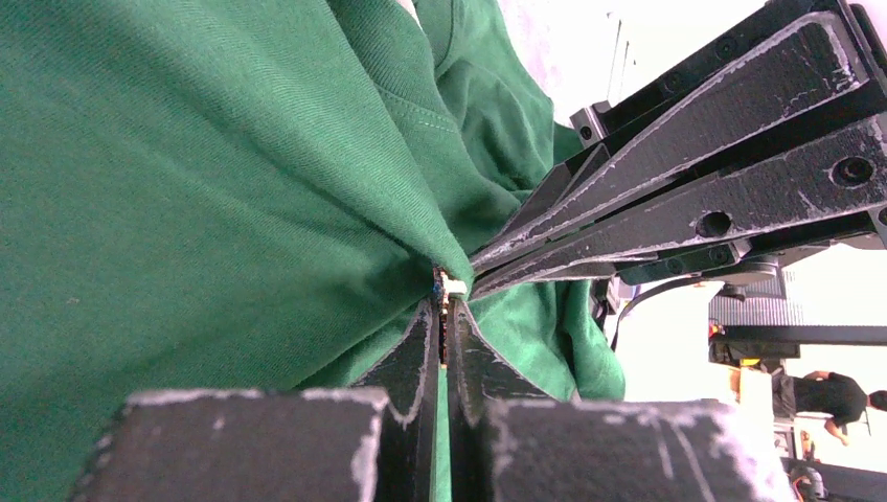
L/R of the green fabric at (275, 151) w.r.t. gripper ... left
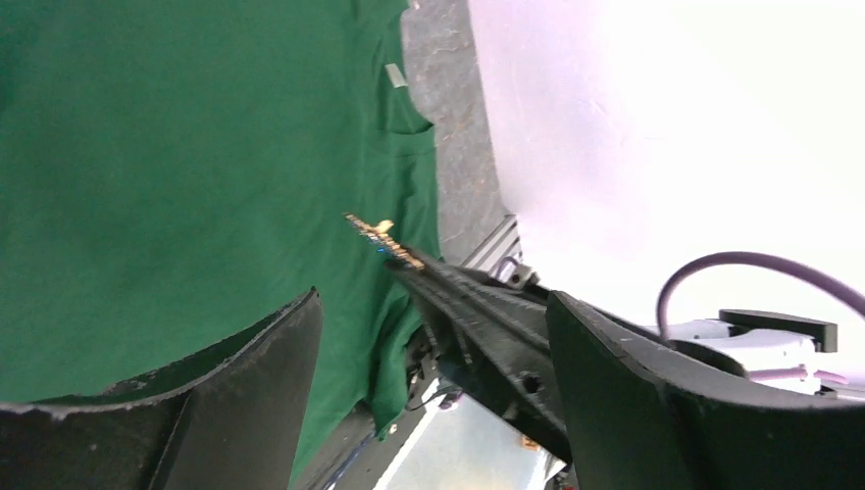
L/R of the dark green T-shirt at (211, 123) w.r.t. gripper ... left
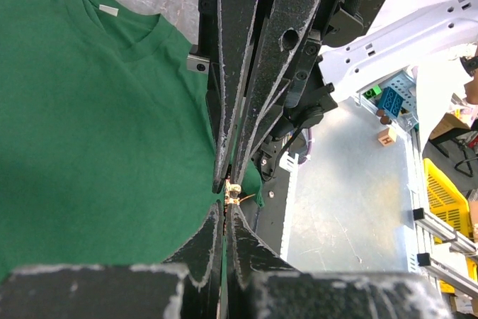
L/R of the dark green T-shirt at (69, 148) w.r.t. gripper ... left
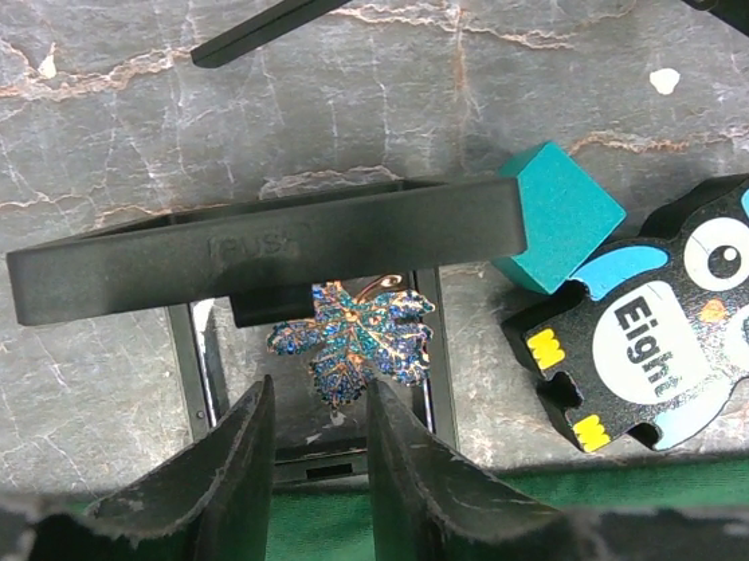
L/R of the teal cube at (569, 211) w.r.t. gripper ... right
